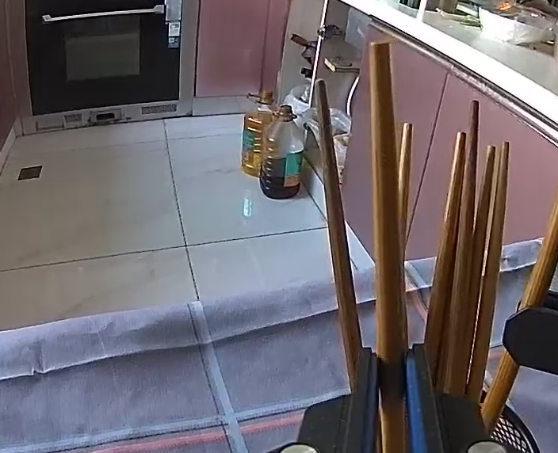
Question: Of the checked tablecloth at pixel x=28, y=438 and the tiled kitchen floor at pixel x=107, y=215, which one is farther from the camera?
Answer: the tiled kitchen floor

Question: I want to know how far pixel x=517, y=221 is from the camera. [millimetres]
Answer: 771 mm

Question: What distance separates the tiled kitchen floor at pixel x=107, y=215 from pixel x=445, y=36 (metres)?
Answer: 1.300 m

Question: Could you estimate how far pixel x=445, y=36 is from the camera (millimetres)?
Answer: 901 mm

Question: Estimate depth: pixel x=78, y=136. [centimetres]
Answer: 220.0 cm

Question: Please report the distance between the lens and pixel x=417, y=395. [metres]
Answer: 0.094 m

